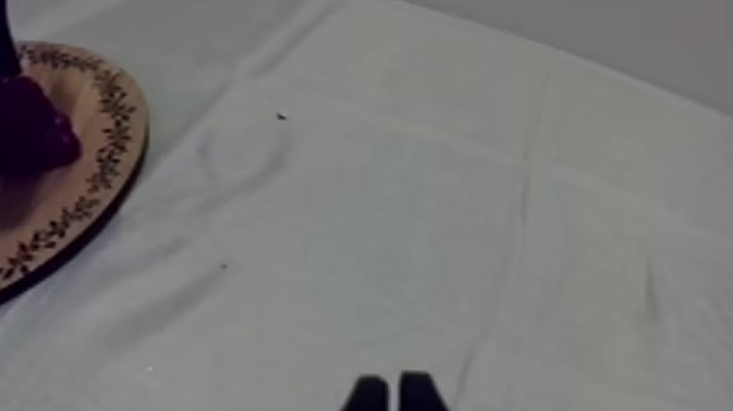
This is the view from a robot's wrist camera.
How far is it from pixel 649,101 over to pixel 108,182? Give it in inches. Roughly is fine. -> 18
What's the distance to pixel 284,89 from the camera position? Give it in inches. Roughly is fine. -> 18
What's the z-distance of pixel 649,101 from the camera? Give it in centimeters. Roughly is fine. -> 54
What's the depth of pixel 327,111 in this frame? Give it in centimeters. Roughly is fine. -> 45
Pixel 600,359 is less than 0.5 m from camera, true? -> yes
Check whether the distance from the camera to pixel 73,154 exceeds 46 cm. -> no
